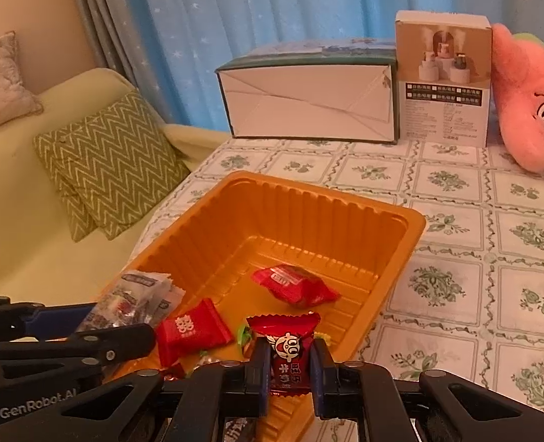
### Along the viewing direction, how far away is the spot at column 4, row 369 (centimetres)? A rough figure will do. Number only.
10

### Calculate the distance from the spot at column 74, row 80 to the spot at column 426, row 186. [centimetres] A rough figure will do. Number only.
126

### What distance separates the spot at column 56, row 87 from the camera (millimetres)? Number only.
1128

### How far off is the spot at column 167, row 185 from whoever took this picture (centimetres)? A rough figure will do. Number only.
119

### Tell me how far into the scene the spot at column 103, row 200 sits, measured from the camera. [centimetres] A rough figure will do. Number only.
107

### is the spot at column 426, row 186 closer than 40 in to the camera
yes

